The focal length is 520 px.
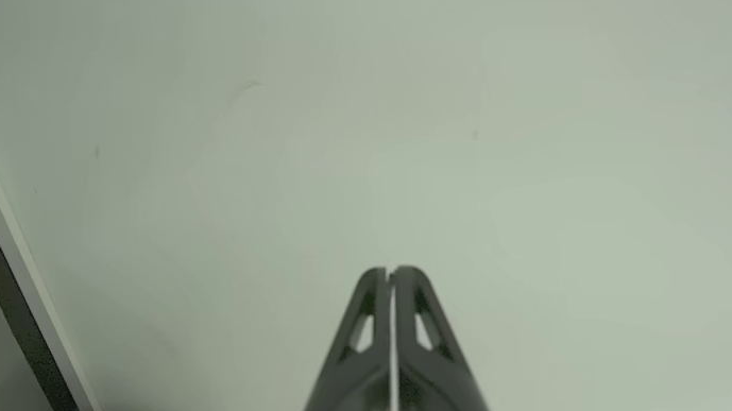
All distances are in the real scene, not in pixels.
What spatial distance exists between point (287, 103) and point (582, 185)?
0.345m

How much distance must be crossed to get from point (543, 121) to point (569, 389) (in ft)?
1.413

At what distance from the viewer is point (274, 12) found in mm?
515

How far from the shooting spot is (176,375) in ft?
2.495

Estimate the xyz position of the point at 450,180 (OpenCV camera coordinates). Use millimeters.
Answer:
(98, -29, 596)

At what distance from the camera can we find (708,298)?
66.5 centimetres

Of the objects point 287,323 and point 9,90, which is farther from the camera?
point 287,323

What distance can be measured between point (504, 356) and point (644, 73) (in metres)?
0.412

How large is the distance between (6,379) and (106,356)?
0.131 meters

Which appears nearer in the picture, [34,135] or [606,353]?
[34,135]

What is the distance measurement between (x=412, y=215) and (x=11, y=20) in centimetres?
46.2

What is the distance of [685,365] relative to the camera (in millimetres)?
725

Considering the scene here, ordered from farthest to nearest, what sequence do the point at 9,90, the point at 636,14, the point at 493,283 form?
the point at 493,283 → the point at 9,90 → the point at 636,14

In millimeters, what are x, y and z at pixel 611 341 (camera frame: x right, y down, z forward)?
(346, 191, 706)

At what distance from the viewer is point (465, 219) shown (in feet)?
2.032

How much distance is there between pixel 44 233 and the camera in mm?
646

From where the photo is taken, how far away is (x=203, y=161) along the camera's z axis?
1.942 feet

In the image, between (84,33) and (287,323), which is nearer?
(84,33)

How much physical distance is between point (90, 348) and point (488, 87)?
0.649m

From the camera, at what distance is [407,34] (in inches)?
20.51

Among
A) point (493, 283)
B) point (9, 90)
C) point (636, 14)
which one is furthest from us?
point (493, 283)

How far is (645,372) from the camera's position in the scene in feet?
2.397

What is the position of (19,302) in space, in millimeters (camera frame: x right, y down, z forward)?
(-467, 131, 694)
